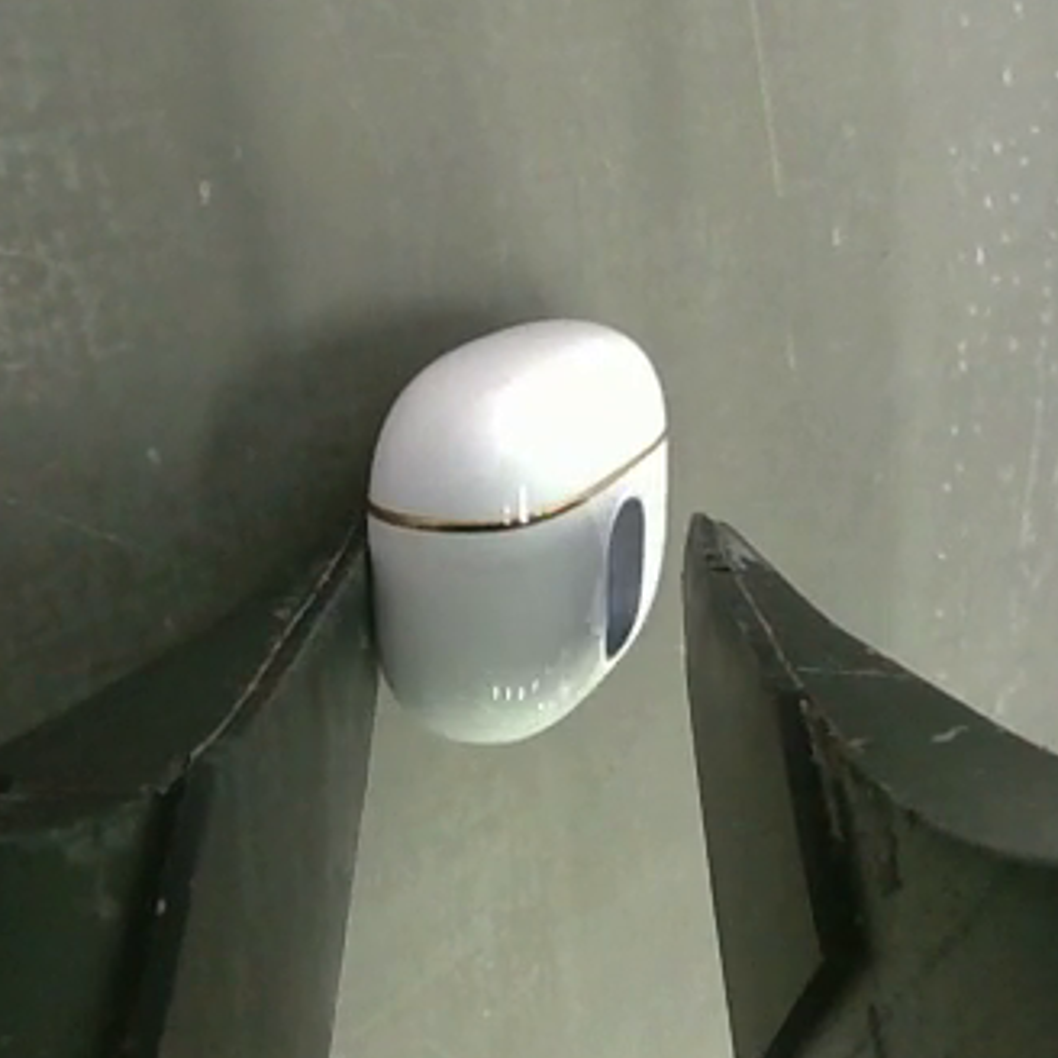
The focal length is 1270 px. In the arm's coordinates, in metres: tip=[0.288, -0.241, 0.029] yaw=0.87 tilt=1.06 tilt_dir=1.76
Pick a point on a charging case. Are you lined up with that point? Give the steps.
Charging case: pixel (508, 459)
Spot straight below the gripper: (524, 554)
Offset right in the picture: about -0.012 m
Offset up in the picture: about 0.014 m
Picture right, in the arm's axes = (cos(yaw), sin(yaw)) = (cos(0.87), sin(0.87)) = (0.645, 0.764)
Picture up, in the arm's axes = (-sin(yaw), cos(yaw)) = (-0.764, 0.645)
Move = offset right * picture right + offset up * picture up = -0.012 * (0.645, 0.764) + 0.014 * (-0.764, 0.645) = (-0.018, 0.000) m
Goal = tip + move = (0.288, -0.241) + (-0.018, 0.000) = (0.270, -0.241) m
Distance to move = sqrt((-0.018)^2 + 0.000^2) = 0.018 m
Lined up (within 0.02 m)? 0.018 < 0.02, so yes
